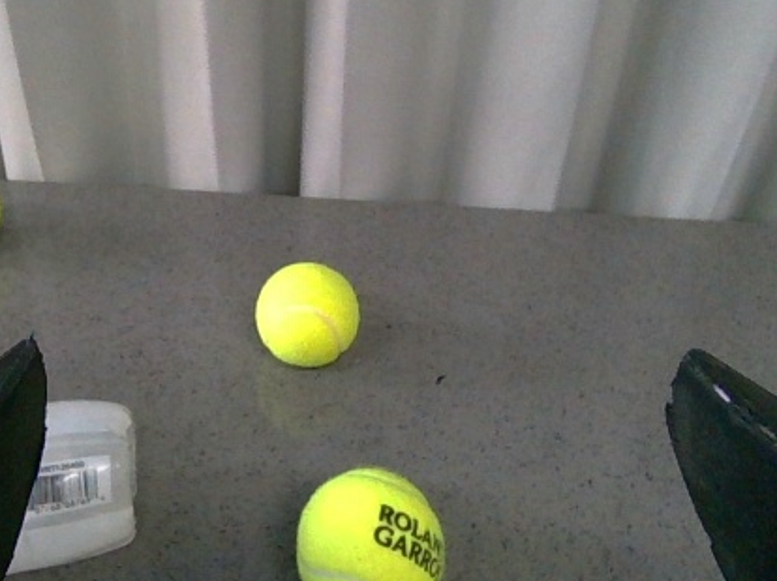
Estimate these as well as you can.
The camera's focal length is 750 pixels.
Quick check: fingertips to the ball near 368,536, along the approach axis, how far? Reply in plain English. 12.7 centimetres or so.
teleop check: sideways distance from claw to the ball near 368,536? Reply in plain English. It comes to 2.8 centimetres to the right.
